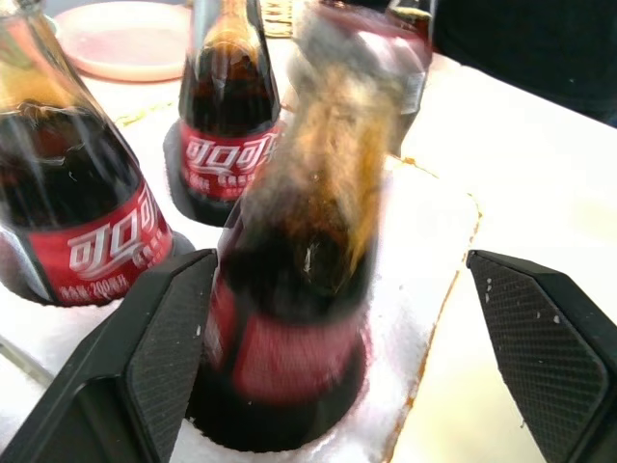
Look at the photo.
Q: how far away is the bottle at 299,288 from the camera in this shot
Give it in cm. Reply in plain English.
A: The range from the camera to the bottle at 299,288 is 9.5 cm.
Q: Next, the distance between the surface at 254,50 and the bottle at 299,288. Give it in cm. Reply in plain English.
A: Straight-line distance, the surface at 254,50 to the bottle at 299,288: 12.0 cm.
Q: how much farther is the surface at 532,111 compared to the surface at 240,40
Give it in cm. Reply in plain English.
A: The depth gap between the surface at 240,40 and the farther surface at 532,111 is 36.5 cm.
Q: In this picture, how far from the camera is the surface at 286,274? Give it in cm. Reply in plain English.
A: Looking through the camera, the surface at 286,274 is about 9.3 cm away.
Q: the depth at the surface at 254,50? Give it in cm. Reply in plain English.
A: The surface at 254,50 sits 16.6 cm from the camera.
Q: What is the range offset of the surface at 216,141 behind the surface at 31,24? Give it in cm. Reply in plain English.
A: Compared with the surface at 31,24, the surface at 216,141 is farther from the lens by 9.2 cm.
